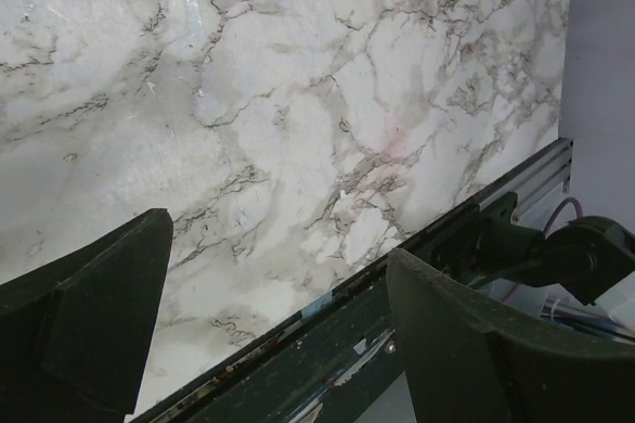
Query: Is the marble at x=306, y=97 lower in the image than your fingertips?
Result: No.
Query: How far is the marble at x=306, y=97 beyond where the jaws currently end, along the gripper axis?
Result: Something like 15.4 centimeters.
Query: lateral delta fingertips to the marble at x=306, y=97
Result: My estimate is 1.6 centimeters right.
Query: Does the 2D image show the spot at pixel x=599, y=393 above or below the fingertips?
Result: The spot at pixel x=599, y=393 appears below the fingertips in the 2D image.
